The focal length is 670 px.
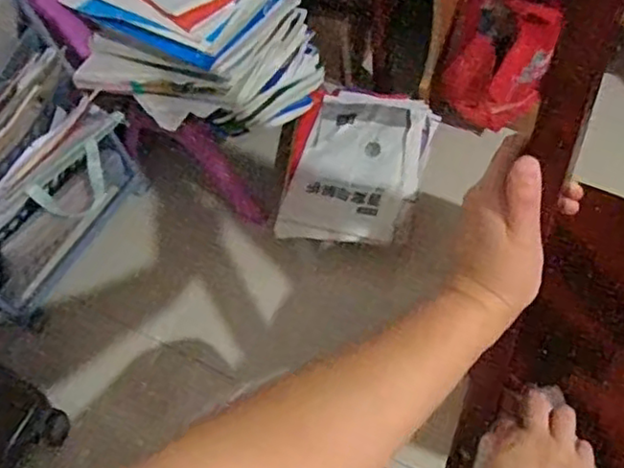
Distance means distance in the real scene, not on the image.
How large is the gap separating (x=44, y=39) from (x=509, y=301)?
87.2 cm

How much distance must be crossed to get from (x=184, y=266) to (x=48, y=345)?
1.039ft

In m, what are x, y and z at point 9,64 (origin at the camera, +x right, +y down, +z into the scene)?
(-0.411, -0.231, 0.915)

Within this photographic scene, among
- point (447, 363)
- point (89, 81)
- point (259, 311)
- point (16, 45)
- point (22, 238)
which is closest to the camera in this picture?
point (447, 363)

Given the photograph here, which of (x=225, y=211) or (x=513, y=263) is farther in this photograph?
(x=225, y=211)

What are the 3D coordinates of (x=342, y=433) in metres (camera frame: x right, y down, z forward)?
(0.017, 0.108, 0.374)

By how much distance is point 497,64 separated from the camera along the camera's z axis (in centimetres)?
122.1

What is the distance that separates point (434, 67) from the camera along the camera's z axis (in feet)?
4.09

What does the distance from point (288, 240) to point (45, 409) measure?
47.8 centimetres

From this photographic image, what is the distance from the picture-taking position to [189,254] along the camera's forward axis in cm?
136.8

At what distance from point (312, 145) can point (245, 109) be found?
228mm

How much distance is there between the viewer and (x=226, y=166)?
1.29m

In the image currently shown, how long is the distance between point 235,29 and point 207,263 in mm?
509

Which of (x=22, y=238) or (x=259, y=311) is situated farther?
(x=259, y=311)

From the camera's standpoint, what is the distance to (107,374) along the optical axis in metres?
1.27

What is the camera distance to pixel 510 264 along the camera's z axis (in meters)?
0.42

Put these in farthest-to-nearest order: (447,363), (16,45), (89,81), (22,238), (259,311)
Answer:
(259,311) → (89,81) → (22,238) → (16,45) → (447,363)

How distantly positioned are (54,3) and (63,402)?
26.52 inches

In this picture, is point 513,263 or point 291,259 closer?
point 513,263

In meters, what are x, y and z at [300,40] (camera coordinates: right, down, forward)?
(-0.019, -0.326, 1.106)

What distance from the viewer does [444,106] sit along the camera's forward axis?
129.0cm

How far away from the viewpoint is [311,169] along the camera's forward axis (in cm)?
124.2

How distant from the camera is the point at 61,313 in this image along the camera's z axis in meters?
1.39
